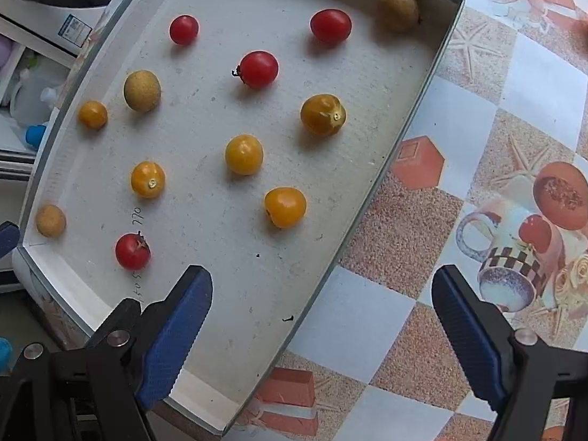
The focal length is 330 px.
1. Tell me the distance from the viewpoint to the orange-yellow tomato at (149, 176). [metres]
0.175 m.
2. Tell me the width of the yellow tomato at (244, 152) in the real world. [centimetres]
2.1 cm.
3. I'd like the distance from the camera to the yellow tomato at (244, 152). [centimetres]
16.9 cm.
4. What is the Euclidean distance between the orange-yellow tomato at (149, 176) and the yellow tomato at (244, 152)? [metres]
0.062 m.
